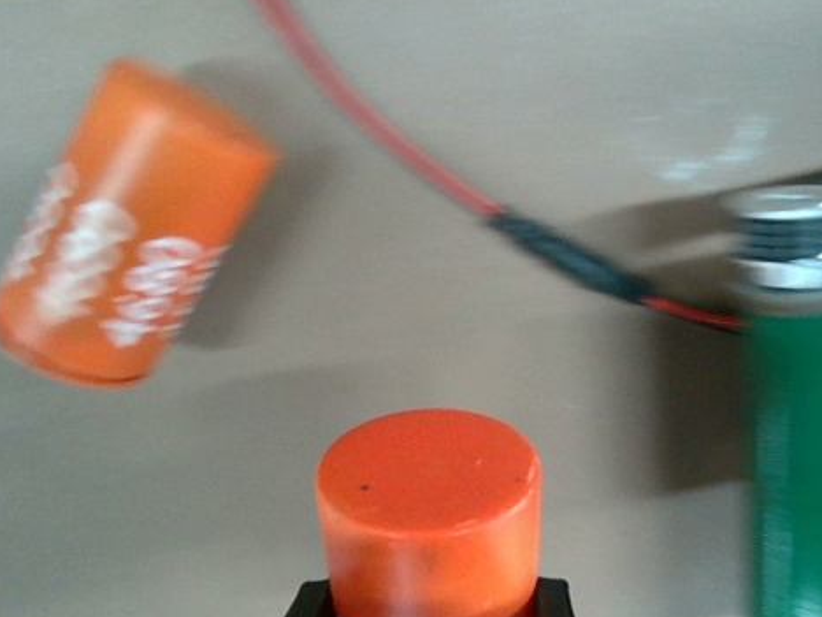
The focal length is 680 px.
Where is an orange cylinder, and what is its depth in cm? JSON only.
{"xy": [427, 493], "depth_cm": 12.8}
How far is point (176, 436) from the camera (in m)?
0.240
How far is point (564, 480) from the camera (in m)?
0.264
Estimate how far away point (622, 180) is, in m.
0.220
